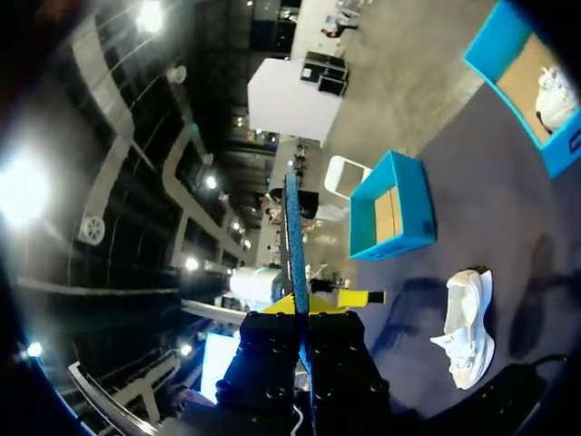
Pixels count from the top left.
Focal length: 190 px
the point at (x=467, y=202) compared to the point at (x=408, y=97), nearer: the point at (x=467, y=202)
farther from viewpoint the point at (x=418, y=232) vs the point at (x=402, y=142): the point at (x=402, y=142)
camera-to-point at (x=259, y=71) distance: 4.21 meters
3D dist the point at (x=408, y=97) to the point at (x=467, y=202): 2.13 meters
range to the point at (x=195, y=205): 6.10 meters
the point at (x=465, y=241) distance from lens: 0.36 meters
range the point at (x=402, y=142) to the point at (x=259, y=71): 4.91 meters
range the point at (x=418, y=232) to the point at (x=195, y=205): 7.06 meters
